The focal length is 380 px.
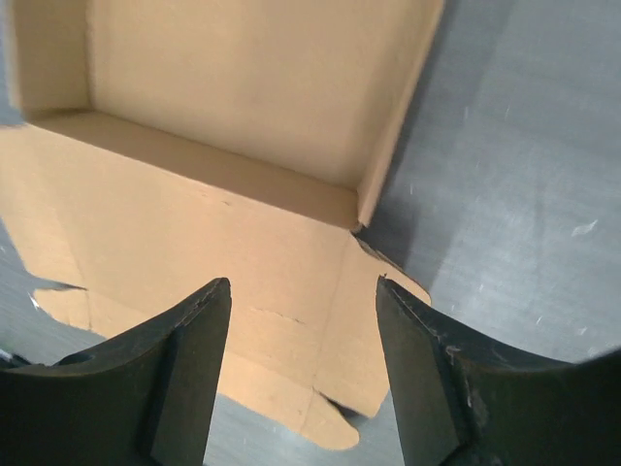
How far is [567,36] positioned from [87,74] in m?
0.344

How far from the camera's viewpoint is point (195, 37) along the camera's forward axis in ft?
0.911

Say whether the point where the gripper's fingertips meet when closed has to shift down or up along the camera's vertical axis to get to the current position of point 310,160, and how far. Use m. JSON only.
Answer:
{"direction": "up", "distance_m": 0.074}

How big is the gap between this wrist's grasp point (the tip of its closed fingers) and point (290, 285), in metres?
0.122

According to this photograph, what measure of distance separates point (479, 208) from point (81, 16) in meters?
0.328

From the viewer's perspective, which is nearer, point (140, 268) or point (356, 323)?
point (356, 323)

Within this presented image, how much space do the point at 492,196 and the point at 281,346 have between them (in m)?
0.194

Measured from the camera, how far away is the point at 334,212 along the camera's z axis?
24.3 cm

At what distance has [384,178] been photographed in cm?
26.5

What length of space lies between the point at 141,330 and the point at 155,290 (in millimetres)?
263

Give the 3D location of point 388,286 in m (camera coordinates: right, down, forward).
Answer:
(0.028, 0.017, 0.130)

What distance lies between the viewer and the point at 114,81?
0.311 m

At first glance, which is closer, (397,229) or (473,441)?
(473,441)

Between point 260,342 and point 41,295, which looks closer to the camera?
point 260,342

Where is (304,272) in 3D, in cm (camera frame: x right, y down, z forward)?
(-0.1, 2.3, 25.8)

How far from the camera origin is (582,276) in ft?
0.802

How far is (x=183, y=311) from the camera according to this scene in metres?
0.107

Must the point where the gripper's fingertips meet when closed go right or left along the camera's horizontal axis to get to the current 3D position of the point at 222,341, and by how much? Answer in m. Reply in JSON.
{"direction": "left", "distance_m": 0.027}

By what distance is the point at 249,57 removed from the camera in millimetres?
269

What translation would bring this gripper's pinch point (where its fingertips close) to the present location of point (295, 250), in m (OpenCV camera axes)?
(-0.004, -0.009, 0.100)

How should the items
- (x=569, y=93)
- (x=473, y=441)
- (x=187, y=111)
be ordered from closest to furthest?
(x=473, y=441), (x=569, y=93), (x=187, y=111)

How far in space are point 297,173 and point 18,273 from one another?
367mm

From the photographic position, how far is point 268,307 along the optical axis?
29.2 cm

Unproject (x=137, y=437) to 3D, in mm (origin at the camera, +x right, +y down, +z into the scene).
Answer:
(-31, 37, 70)

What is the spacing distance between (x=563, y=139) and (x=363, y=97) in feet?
0.405

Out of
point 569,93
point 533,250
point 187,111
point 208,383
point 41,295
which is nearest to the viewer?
point 208,383

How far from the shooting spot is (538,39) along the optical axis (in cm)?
21.3
